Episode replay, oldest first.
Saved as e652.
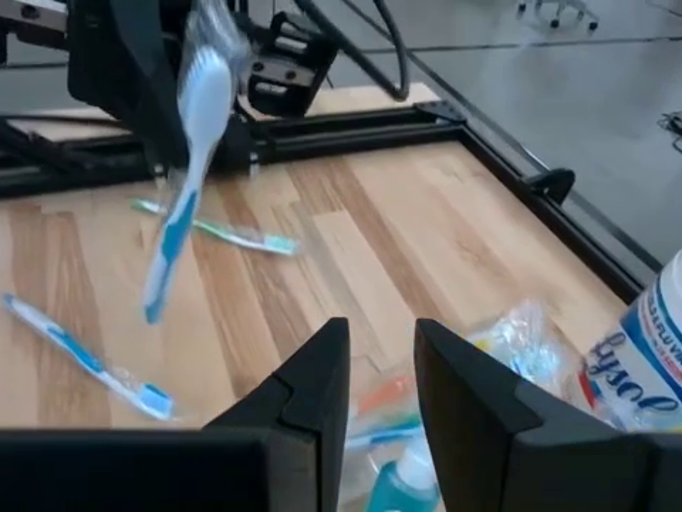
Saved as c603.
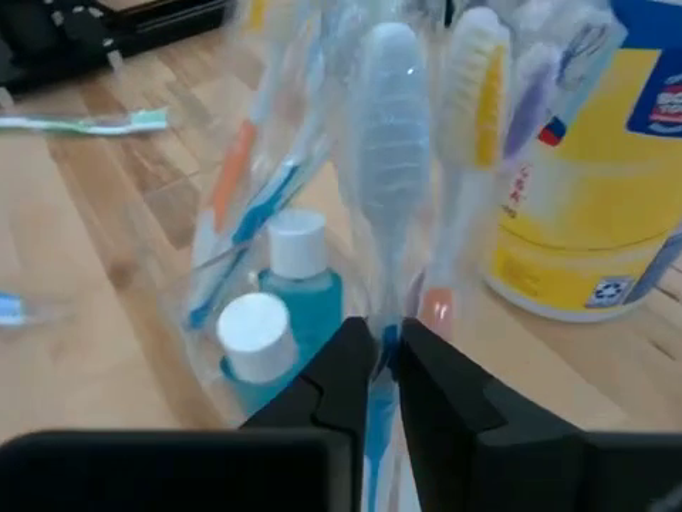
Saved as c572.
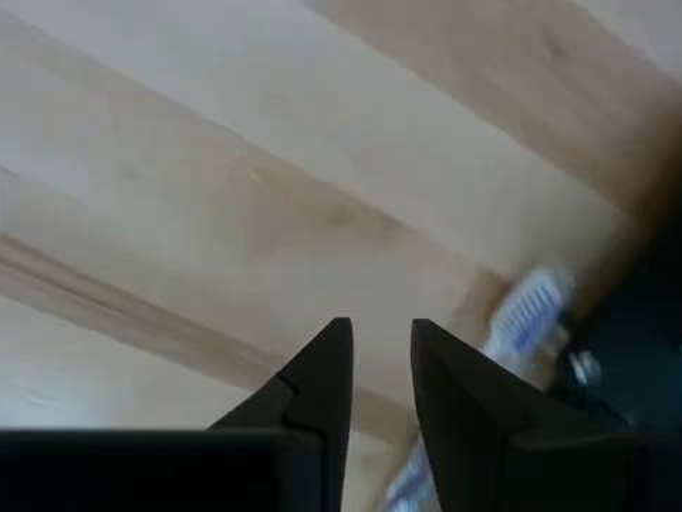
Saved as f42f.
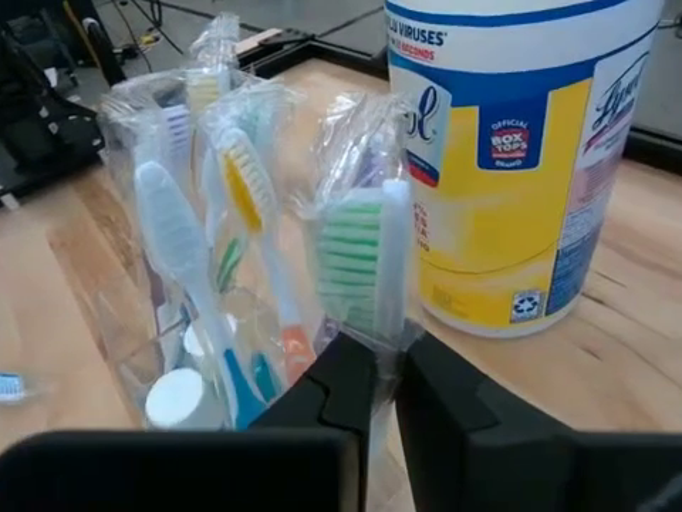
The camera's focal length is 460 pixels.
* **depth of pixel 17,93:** 0.462 m
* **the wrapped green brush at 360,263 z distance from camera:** 0.094 m
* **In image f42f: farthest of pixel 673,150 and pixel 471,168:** pixel 673,150
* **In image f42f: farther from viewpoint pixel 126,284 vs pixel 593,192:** pixel 126,284
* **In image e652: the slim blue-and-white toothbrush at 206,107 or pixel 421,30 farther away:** pixel 421,30
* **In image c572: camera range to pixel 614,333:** 0.162 m
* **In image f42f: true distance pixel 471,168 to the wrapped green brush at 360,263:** 0.118 m
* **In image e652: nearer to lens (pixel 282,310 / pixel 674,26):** pixel 282,310
